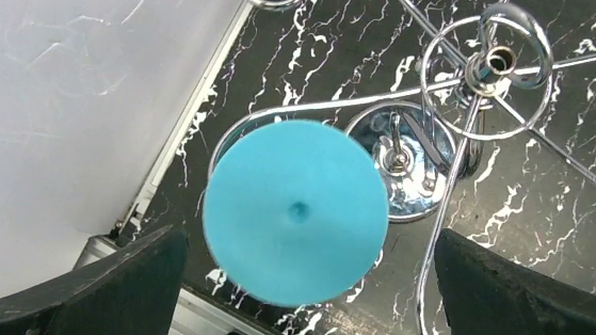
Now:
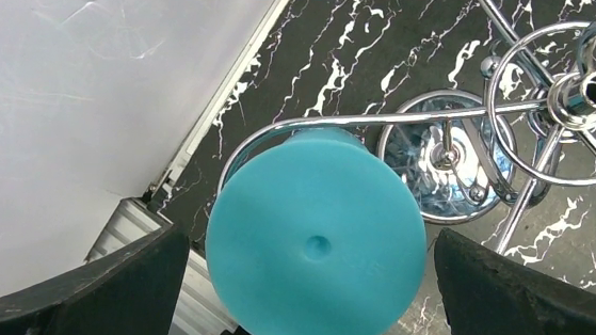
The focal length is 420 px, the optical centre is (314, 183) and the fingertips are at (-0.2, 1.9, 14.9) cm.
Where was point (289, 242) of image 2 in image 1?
[274, 211]
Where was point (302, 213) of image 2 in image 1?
[283, 184]
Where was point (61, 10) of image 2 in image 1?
[29, 51]
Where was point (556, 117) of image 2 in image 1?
[473, 88]
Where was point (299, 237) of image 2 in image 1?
[281, 205]
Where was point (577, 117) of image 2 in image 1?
[489, 85]
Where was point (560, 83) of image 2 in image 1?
[472, 62]
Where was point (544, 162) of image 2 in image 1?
[471, 125]
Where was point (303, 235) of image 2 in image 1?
[285, 203]
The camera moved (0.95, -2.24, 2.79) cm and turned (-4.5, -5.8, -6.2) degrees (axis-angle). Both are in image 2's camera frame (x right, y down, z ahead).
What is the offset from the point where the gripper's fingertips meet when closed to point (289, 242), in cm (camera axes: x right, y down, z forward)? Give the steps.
Match in image 1: (274, 211)
Lens distortion: small
Corrected for the turn = (274, 211) rotated by (4.5, 5.8, 6.2) degrees = (316, 176)
Parallax in y = 176 - 242 = -66 px
Pixels from centre = 176 - 183 = -7 px
Depth = (focal length × move down - pixels from centre × move ahead) / parallax = (420 × (-2.24) - (-7) × 2.79) / (-66) = (-940.8 - (-19.53)) / (-66) = -921.27 / (-66) = 14.0 cm
Right of the camera = (x - centre x) × depth / focal length = (289 - 314) × 14.0 / 420 = -0.8 cm
Down from the camera = (y - centre y) × depth / focal length = (242 - 183) × 14.0 / 420 = 2.0 cm
From the fingertips = (right, down, depth) - fingertips = (-0.8, 2.0, 14.0) - (-0.2, 1.9, 14.9) = (-0.6, 0.1, -0.9) cm
Would the fingertips close on that exact spot? yes
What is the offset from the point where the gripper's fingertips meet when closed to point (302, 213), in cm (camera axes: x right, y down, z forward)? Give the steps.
Match in image 1: (283, 184)
Lens distortion: small
Corrected for the turn = (283, 184) rotated by (4.5, 5.8, 6.2) degrees = (327, 150)
Parallax in y = 150 - 213 = -63 px
Pixels from centre = 150 - 183 = -33 px
Depth = (focal length × move down - pixels from centre × move ahead) / parallax = (420 × (-2.24) - (-33) × 2.79) / (-63) = (-940.8 - (-92.07)) / (-63) = -848.73 / (-63) = 13.5 cm
Right of the camera = (x - centre x) × depth / focal length = (302 - 314) × 13.5 / 420 = -0.4 cm
Down from the camera = (y - centre y) × depth / focal length = (213 - 183) × 13.5 / 420 = 1.0 cm
From the fingertips = (right, down, depth) - fingertips = (-0.4, 1.0, 13.5) - (-0.2, 1.9, 14.9) = (-0.2, -0.9, -1.4) cm
Would the fingertips close on that exact spot? maybe
